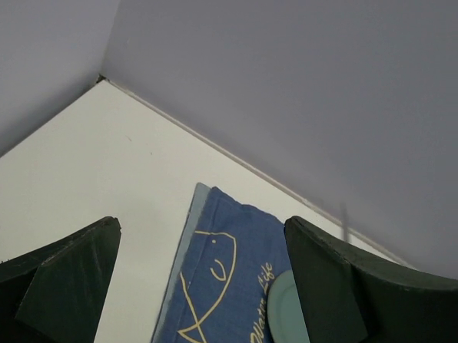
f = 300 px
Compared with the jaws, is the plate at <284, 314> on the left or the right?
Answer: Right, as far as I can tell.
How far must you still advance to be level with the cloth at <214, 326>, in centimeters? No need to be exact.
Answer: 4 cm along the approach axis.
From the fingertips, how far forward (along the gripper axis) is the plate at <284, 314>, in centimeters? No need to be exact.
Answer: Around 8 cm to go.
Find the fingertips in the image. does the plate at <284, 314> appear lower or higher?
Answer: In the image, the plate at <284, 314> appears lower than the fingertips.
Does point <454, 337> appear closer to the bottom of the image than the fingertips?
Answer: Yes.
